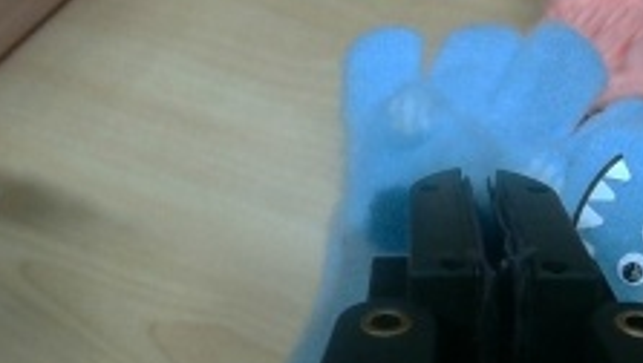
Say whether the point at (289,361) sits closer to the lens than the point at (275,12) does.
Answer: yes
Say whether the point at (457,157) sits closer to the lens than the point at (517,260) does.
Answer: no
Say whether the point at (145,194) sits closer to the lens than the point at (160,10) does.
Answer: yes
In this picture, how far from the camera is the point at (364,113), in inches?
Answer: 5.6
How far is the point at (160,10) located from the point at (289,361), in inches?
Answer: 7.5
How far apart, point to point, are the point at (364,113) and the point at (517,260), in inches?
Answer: 2.8
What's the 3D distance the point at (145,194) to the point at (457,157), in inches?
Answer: 6.2
